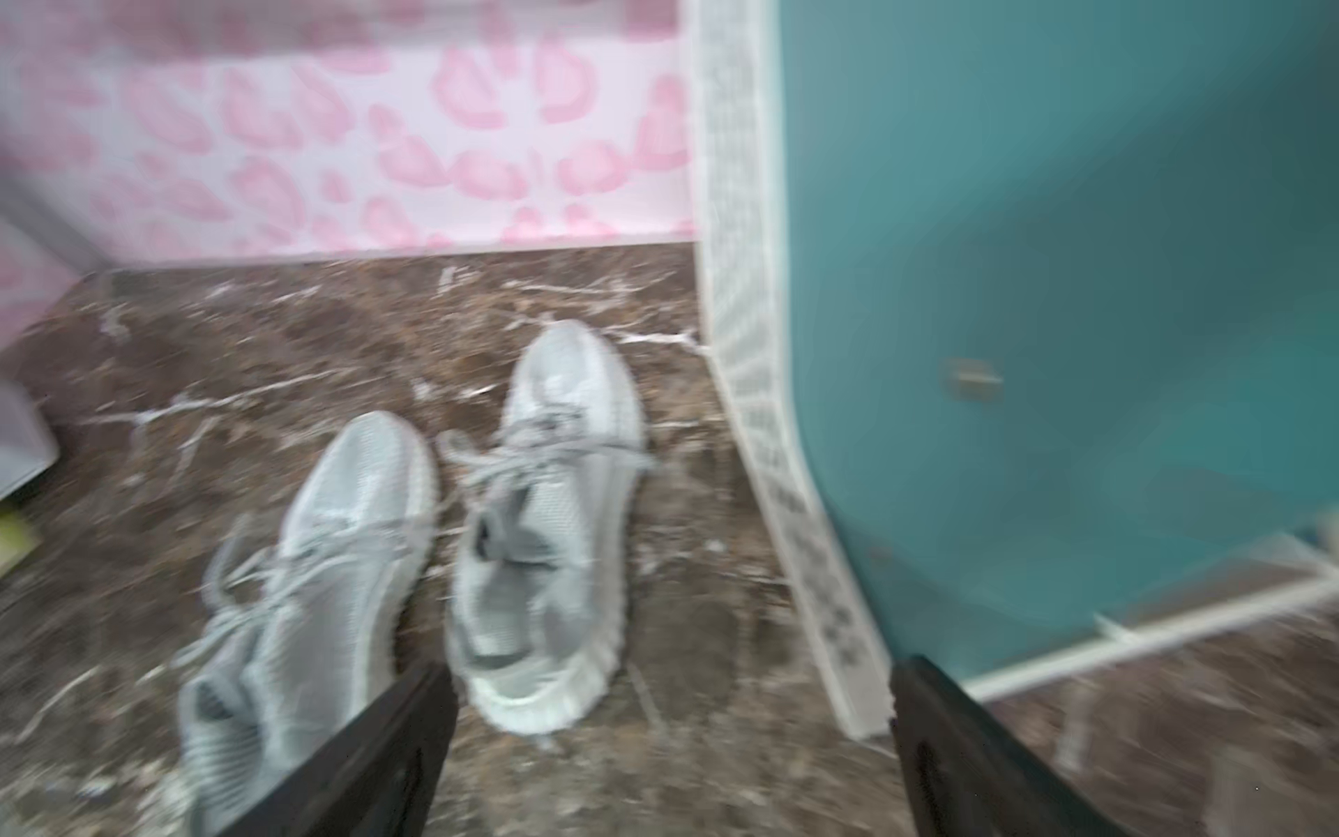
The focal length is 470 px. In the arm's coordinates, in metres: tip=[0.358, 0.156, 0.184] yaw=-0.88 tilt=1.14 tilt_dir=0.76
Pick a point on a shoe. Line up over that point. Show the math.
Shoe: pixel (537, 585)
Spot straight below the gripper: (714, 765)
Error right in the image ≈ -0.082 m
Error up in the image ≈ 0.065 m
Image right, in the arm's axes = (cos(yaw), sin(yaw)) = (cos(-0.88), sin(-0.88)) = (0.637, -0.771)
Image up, in the arm's axes = (-sin(yaw), cos(yaw)) = (0.771, 0.637)
Move = error right × image right + error up × image up = -0.082 × (0.637, -0.771) + 0.065 × (0.771, 0.637) = (-0.002, 0.105) m
Target = tip + move = (0.358, 0.156) + (-0.002, 0.105) = (0.356, 0.261) m
Distance to move = √((-0.002)² + 0.105²) = 0.105 m
Lined up to begin with (within 0.02 m)? 0.105 ≥ 0.02, so no
